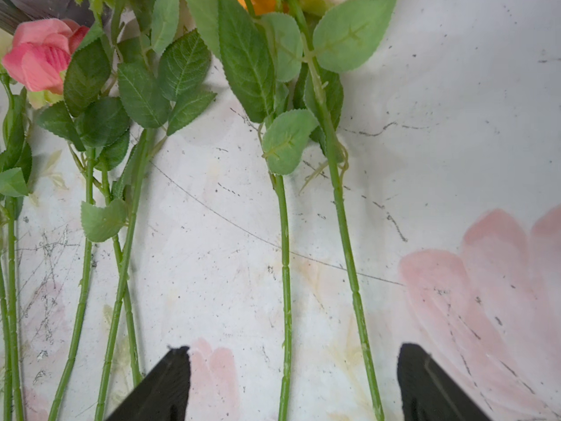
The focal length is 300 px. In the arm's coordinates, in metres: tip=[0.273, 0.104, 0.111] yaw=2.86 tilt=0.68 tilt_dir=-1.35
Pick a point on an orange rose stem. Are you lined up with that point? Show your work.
Orange rose stem: pixel (341, 213)
Spot straight below the gripper: (350, 298)
Error right in the picture ≈ 0.001 m
Error up in the picture ≈ 0.048 m
Picture right, in the arm's axes = (cos(yaw), sin(yaw)) = (cos(2.86), sin(2.86)) = (-0.961, 0.278)
Picture up, in the arm's axes = (-sin(yaw), cos(yaw)) = (-0.278, -0.961)
Move = error right × picture right + error up × picture up = 0.001 × (-0.961, 0.278) + 0.048 × (-0.278, -0.961) = (-0.014, -0.046) m
New position = tip + move = (0.273, 0.104) + (-0.014, -0.046) = (0.259, 0.058) m
Distance to move = √((-0.014)² + (-0.046)²) = 0.048 m
Lined up (within 0.02 m)? 0.048 ≥ 0.02, so no
